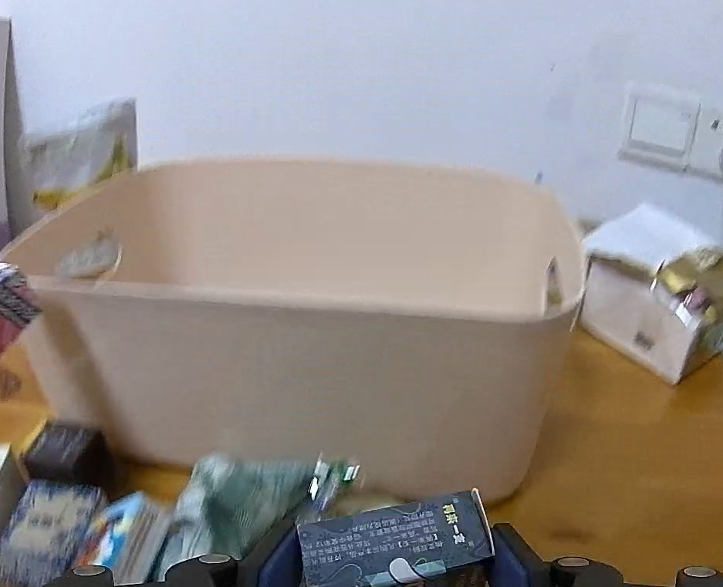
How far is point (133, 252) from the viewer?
0.40 m

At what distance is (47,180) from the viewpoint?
1.549 ft

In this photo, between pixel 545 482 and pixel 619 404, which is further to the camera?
pixel 619 404

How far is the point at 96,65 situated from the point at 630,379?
70.7 centimetres

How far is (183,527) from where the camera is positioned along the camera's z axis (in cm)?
22.6

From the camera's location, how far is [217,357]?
0.23 m

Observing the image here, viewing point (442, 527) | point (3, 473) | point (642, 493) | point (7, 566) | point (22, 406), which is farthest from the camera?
point (22, 406)

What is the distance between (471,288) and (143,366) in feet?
0.79

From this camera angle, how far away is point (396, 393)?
0.734 ft

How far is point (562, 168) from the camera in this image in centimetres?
63.2

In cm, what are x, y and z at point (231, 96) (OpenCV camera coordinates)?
(-15.7, -24.2, 66.0)

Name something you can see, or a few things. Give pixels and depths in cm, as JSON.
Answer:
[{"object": "wooden table", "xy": [649, 446], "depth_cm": 30.8}, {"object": "checked cloth", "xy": [239, 502], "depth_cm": 20.6}, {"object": "black box", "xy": [67, 450], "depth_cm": 26.2}, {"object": "bin", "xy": [325, 340], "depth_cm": 21.5}, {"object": "small dark blue box", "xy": [395, 551], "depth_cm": 11.6}, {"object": "patterned blue box", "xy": [43, 525], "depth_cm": 22.8}]

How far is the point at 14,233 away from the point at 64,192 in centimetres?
37.9

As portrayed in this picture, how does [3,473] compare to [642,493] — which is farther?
[642,493]

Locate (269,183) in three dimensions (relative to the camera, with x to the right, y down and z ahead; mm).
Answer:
(-66, -80, 408)

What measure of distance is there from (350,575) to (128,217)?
34.7 centimetres

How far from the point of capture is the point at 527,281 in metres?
0.37

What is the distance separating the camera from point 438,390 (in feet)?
0.72
